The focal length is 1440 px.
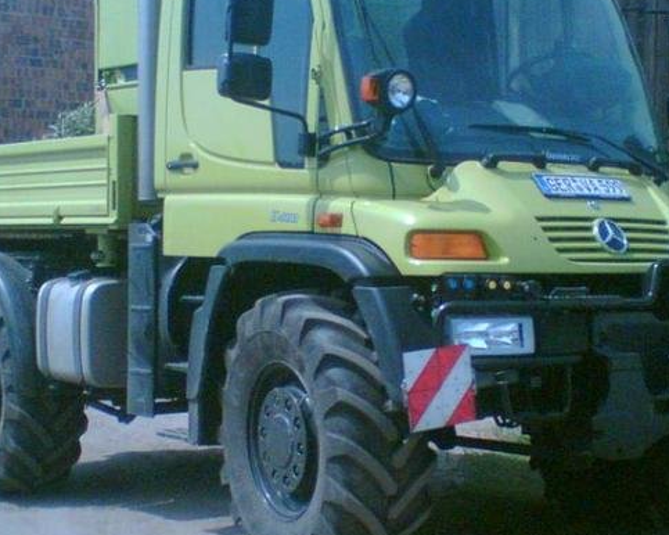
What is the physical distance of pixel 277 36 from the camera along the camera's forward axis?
6626mm

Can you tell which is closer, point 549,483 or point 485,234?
point 485,234

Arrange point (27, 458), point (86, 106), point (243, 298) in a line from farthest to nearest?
point (86, 106) → point (27, 458) → point (243, 298)

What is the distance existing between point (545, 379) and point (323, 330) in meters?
0.94

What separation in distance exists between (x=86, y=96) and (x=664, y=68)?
14963 millimetres

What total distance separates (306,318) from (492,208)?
90cm

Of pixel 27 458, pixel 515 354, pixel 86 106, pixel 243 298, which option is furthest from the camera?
pixel 86 106

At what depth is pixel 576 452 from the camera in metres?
6.04

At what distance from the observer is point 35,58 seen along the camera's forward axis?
77.5ft

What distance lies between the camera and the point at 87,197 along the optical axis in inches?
322

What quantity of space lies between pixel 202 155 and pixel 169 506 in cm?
229

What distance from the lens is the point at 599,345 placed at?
5900 mm

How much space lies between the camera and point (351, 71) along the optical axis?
20.5 ft

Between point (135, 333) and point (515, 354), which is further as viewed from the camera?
point (135, 333)

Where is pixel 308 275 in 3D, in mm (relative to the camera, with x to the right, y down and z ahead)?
(-116, 34, 6452)

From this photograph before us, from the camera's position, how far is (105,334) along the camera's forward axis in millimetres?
7896

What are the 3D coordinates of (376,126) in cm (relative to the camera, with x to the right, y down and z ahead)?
(18, -59, 609)

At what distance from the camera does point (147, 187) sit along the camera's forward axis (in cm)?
770

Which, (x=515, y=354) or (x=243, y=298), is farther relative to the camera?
(x=243, y=298)

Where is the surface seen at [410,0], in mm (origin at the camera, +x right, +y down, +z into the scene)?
(345, -1208, 6522)

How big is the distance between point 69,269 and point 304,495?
3019mm

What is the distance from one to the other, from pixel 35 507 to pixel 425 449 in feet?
10.7

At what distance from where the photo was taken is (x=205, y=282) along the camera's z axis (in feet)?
24.1
